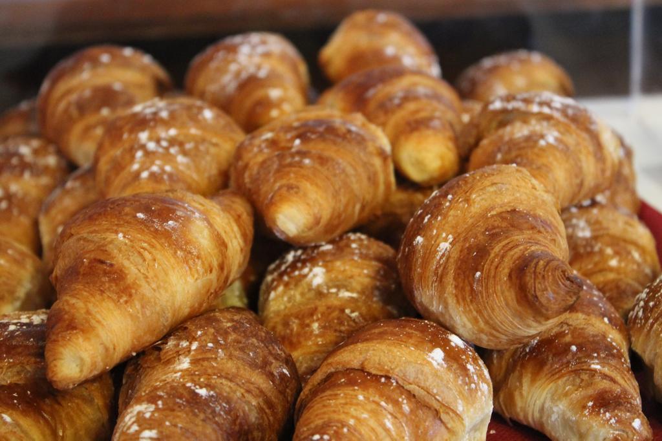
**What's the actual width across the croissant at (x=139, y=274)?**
A grasp on the croissant at (x=139, y=274) requires a jaw opening of about 6.5 cm.

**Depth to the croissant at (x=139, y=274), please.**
The croissant at (x=139, y=274) lies at roughly 48.7 cm from the camera.

